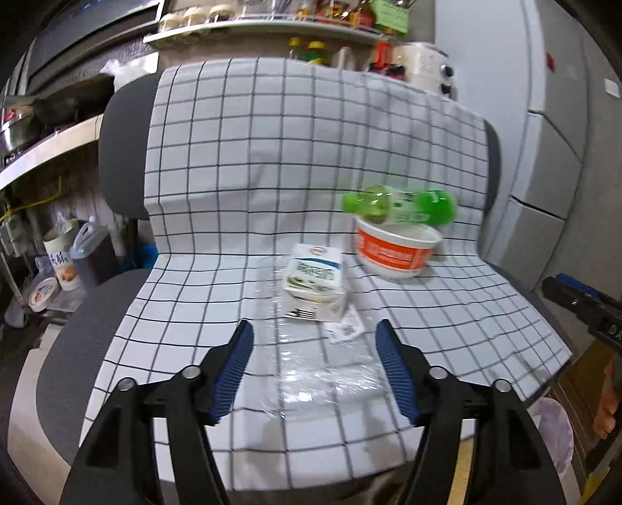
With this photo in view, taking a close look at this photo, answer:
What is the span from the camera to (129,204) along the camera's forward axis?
295 millimetres

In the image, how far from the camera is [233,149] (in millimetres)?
311

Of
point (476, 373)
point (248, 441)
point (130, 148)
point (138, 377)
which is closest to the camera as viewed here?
point (248, 441)

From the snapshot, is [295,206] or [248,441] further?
[295,206]

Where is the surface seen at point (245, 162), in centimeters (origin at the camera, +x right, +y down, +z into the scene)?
(-10.0, -15.1, 32.1)

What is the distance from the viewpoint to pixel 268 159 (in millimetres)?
328

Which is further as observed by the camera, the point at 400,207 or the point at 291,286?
the point at 400,207

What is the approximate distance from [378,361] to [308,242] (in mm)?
248

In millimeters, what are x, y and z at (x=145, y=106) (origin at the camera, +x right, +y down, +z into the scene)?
(-275, -259, 253)

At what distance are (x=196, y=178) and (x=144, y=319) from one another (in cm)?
21.3

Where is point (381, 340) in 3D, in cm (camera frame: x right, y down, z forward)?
(3.1, 3.5, 10.4)

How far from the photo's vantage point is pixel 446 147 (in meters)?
0.392

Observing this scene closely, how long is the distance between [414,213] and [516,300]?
0.275 meters

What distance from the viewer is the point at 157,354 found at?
0.210 meters

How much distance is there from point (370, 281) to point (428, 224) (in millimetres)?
152

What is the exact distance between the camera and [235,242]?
1.271 ft

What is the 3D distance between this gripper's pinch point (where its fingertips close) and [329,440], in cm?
11.2

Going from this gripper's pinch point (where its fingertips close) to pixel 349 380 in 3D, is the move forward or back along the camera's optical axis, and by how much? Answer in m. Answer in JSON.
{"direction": "forward", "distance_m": 0.076}

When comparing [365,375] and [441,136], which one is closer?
[365,375]

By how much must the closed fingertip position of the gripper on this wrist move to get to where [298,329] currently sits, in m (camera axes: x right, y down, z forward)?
(-0.016, 0.038, 0.134)

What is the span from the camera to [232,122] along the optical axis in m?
0.299

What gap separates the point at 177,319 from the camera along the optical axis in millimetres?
262

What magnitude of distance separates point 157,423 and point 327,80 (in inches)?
19.69

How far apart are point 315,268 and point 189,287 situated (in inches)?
7.43

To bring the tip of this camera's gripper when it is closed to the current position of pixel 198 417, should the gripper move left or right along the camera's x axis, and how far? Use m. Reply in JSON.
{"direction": "left", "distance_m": 0.033}

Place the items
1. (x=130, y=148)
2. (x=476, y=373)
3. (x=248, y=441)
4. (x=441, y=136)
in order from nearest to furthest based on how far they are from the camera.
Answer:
(x=248, y=441), (x=476, y=373), (x=130, y=148), (x=441, y=136)

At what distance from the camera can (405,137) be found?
36.9 centimetres
